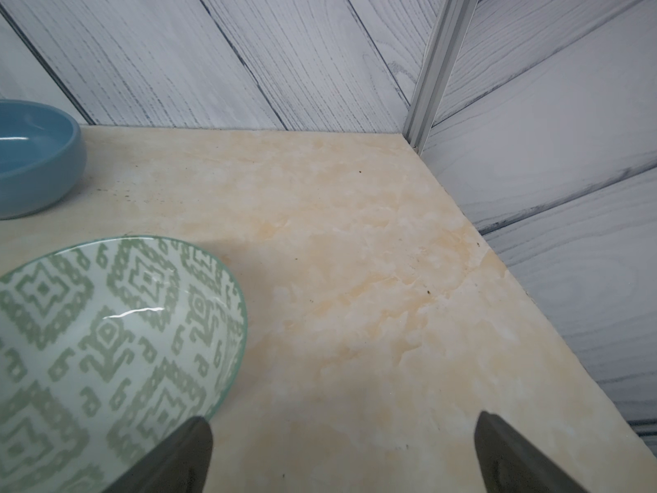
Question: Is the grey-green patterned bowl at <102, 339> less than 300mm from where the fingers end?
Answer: Yes

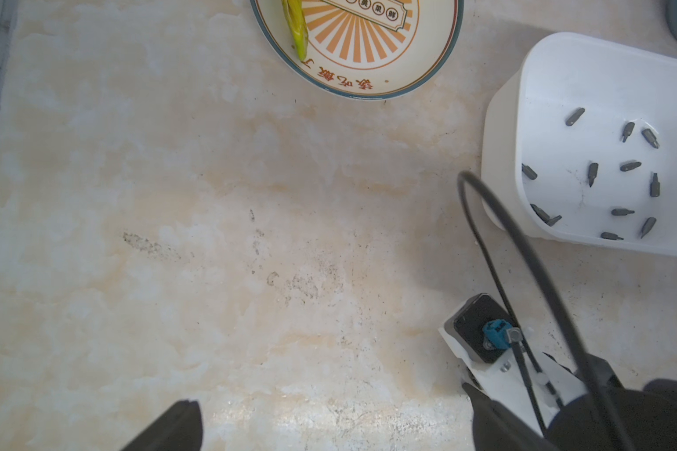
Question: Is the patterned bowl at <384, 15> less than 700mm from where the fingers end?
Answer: Yes

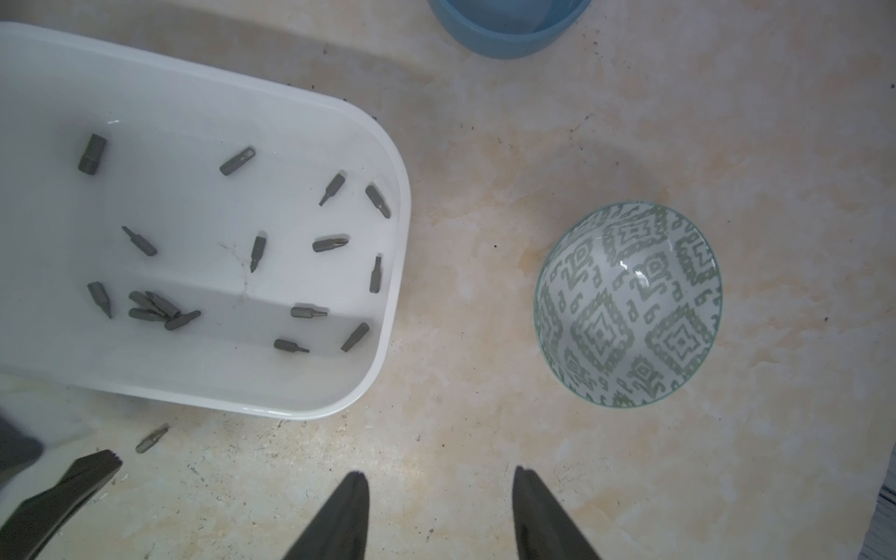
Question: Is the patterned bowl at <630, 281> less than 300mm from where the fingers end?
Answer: Yes

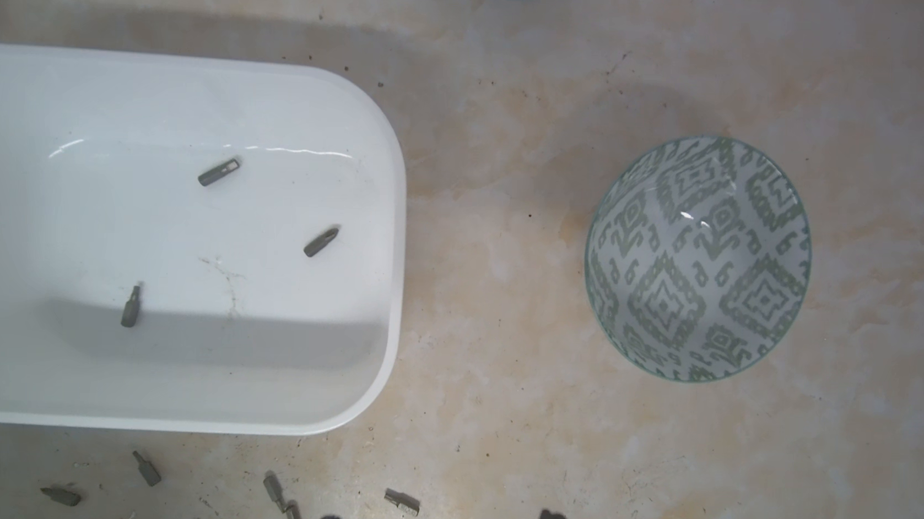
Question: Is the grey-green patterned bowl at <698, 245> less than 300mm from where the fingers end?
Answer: Yes

